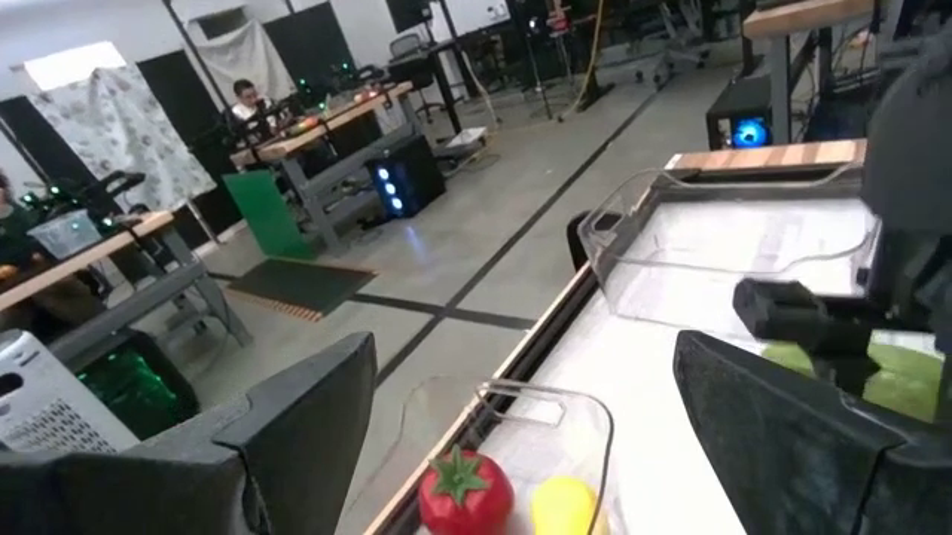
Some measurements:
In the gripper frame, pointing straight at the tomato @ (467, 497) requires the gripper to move down.
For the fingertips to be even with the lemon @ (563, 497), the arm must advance 0.159 m.
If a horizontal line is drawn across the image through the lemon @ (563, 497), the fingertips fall above it.
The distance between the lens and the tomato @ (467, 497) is 0.340 m.
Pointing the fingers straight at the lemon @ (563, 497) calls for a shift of 0.045 m to the right and 0.201 m down.
